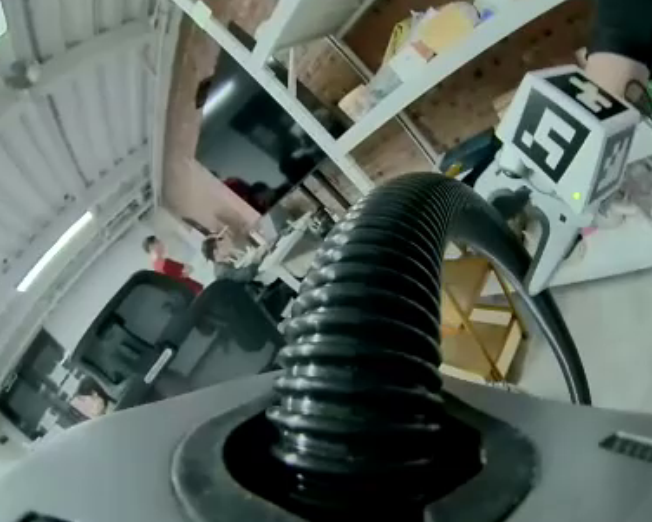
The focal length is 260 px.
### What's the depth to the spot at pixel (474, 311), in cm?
Around 106.7 cm.

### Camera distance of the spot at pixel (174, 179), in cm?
Around 346.6 cm.

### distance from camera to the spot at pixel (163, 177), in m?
Around 3.644 m.

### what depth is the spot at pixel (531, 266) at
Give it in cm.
Around 21.6 cm.

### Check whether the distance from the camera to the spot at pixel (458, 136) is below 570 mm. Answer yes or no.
No.

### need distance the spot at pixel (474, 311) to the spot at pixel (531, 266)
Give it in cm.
Around 99.2 cm.

